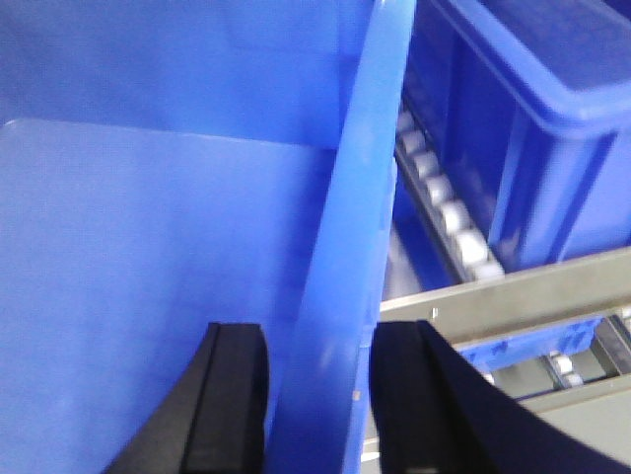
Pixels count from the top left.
- the point at (621, 164) distance to camera: 29.8 centimetres
- the point at (575, 183) ↔ the point at (207, 108) distance: 25.6 centimetres
- measured depth of the point at (451, 251): 43.3 centimetres
- the point at (550, 221) depth from viewpoint: 34.4 centimetres
- lens-to-point at (207, 108) distance: 35.8 centimetres
